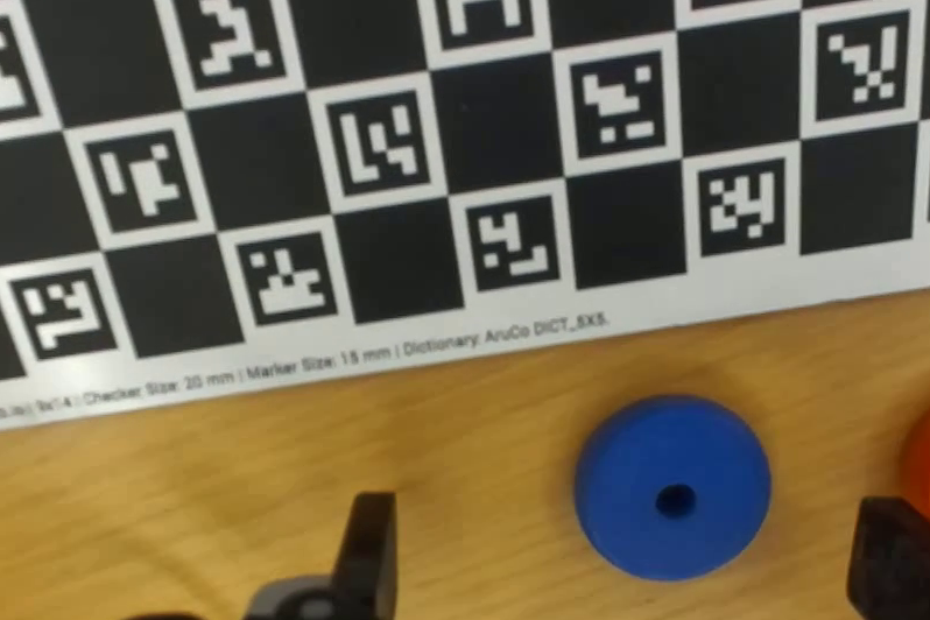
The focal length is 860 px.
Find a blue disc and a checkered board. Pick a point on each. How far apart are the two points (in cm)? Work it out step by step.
Blue disc: pixel (673, 466), depth ≈ 16.2 cm
Checkered board: pixel (149, 192), depth ≈ 14.2 cm
Offset in the image plane ≈ 10.3 cm
Depth offset = 16.2 - 14.2 = 2.0 cm
Total distance = √(offset in the image plane² + depth offset²) = √(10.3² + 2.0²) = 10.5 cm
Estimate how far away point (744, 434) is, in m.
0.161
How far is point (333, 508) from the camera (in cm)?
17.3
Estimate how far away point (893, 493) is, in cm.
17.6
